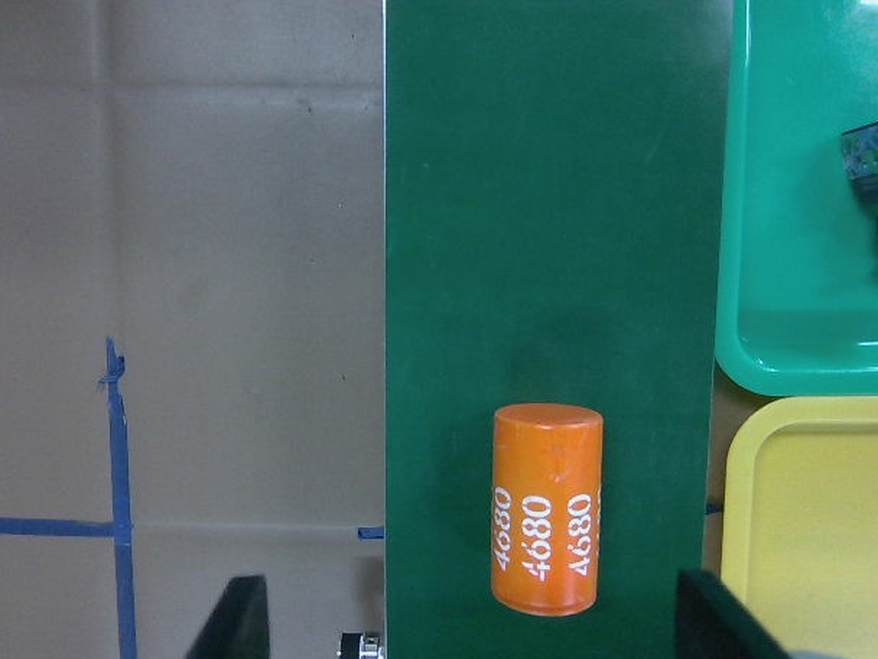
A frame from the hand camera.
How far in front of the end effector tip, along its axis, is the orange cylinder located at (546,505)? approx. 11.0 cm
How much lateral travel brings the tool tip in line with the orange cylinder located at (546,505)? right 3.9 cm
